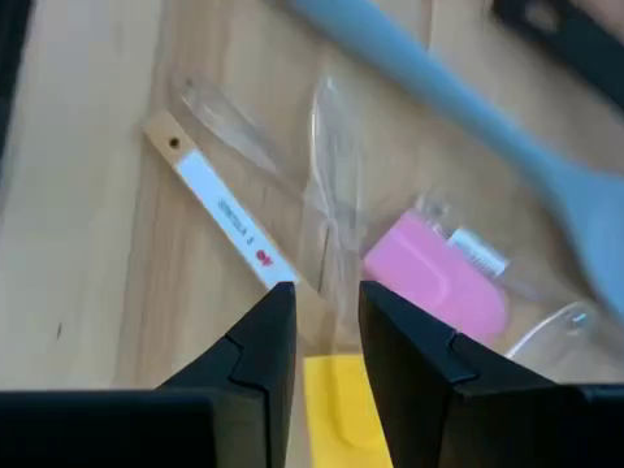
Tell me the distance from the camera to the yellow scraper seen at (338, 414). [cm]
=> about 16.4cm
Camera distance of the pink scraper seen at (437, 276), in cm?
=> about 17.0cm
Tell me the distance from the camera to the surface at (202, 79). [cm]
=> about 18.2cm
